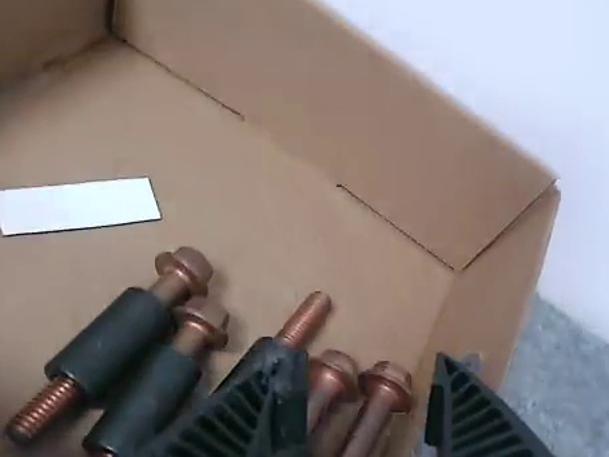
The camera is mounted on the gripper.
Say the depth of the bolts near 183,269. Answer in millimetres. Roughly 199mm from the viewpoint.
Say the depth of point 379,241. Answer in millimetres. Roughly 257mm from the viewpoint.
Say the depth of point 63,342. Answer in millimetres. Roughly 188mm from the viewpoint.
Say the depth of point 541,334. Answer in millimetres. Roughly 266mm from the viewpoint.
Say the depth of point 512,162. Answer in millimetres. Roughly 217mm from the viewpoint.
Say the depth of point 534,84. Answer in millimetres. Roughly 226mm from the viewpoint.
